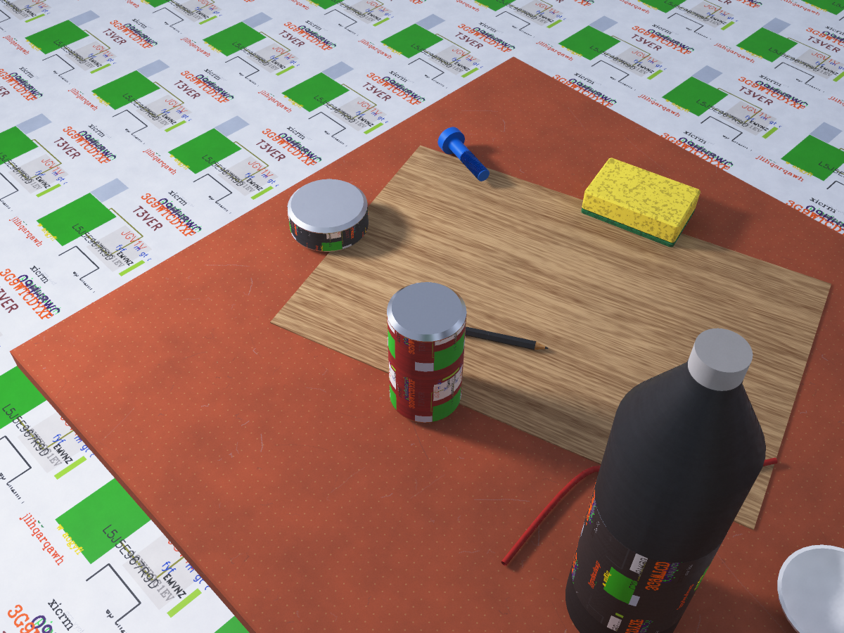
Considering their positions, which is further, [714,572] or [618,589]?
[714,572]

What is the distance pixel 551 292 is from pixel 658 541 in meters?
0.408

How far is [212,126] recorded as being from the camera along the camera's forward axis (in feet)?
8.334

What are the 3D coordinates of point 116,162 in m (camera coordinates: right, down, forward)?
(-0.820, -0.412, 2.432)

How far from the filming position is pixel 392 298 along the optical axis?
755 millimetres

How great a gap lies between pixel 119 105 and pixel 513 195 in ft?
6.281

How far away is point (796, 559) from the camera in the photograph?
71.1cm

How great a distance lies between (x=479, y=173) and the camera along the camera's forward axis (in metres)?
1.018

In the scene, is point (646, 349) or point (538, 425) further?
point (646, 349)

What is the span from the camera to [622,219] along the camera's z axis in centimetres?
97.8

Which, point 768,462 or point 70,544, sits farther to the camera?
point 70,544

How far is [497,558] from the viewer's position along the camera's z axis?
0.733 meters

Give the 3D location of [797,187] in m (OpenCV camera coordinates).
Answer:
(0.988, -0.340, 2.384)

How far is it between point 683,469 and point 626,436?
38 mm

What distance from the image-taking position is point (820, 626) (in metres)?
0.693

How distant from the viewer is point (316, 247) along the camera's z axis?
95.3cm

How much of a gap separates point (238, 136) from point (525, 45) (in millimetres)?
954

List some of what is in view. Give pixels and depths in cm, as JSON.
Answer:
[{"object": "sponge", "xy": [640, 202], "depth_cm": 96.8}]
